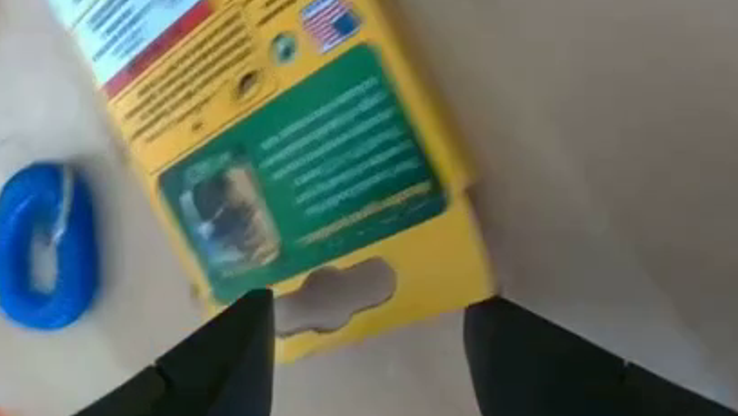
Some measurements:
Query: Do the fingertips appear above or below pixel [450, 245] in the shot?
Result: Below.
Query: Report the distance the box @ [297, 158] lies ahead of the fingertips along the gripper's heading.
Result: 14 mm.
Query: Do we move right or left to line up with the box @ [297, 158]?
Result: Left.
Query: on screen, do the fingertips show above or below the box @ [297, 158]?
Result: Below.
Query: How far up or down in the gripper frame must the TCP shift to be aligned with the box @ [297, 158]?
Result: Up 26 mm.
